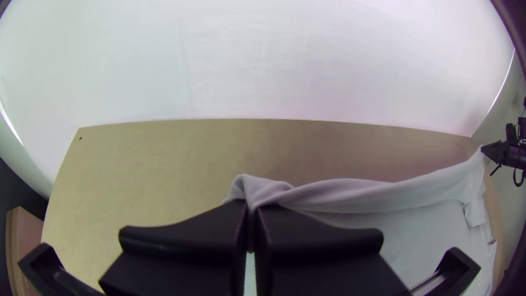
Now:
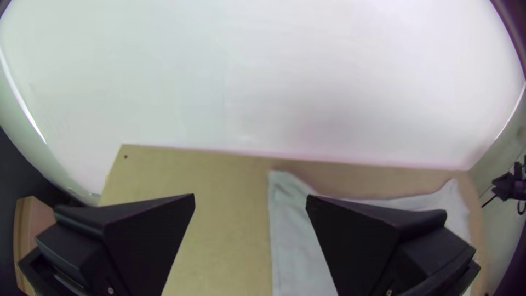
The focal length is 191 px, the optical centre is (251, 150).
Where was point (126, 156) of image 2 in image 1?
[81, 138]
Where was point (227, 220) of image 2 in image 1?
[174, 196]
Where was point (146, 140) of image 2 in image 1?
[100, 118]
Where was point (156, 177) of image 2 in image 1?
[104, 153]
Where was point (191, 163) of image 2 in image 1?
[140, 134]
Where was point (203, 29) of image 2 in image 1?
out of view
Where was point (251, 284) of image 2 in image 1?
hidden
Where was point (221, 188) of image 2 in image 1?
[170, 157]
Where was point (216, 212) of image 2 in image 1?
[161, 187]
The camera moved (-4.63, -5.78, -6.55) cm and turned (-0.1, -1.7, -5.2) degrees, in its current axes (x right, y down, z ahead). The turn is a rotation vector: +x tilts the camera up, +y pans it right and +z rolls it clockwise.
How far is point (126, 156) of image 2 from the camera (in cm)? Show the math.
Match in image 1: (81, 138)
Lens distortion: too large to triangulate
Depth by eye: about 29.7 cm
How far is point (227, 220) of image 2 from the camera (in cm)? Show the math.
Match in image 1: (174, 196)
Lens distortion: too large to triangulate
Depth by eye: about 25.2 cm
